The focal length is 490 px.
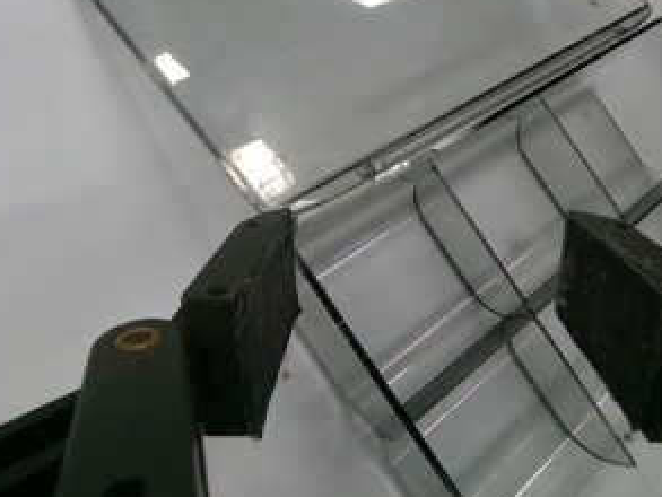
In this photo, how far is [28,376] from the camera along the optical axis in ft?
0.462

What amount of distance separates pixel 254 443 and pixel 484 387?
8.0 cm

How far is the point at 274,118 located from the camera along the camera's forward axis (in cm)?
17.7

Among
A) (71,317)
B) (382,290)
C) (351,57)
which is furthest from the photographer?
(351,57)

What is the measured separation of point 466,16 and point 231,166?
12.9 centimetres

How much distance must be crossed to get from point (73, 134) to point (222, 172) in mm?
46

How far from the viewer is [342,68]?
7.48 inches

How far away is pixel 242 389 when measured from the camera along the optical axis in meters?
0.072

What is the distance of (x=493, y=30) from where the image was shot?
21.5 cm

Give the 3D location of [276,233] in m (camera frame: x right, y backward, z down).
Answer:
(-0.010, -0.093, -0.003)

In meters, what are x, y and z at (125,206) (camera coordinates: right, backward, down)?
(-0.063, -0.158, -0.013)

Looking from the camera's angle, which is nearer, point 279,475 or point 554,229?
point 279,475

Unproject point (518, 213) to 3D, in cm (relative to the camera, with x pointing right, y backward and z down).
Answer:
(7.6, -19.1, -1.4)

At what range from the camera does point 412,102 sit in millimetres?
193

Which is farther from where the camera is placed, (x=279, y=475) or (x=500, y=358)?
(x=500, y=358)

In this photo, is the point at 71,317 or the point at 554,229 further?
the point at 554,229

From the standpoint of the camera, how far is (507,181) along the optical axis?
19.3cm

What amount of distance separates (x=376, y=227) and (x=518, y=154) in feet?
0.243

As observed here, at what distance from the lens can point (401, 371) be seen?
16.3 cm

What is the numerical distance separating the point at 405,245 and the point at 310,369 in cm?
5.4

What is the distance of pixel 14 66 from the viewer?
0.161m

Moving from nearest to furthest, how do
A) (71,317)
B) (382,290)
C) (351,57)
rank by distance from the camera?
(71,317), (382,290), (351,57)

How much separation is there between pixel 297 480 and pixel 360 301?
58mm
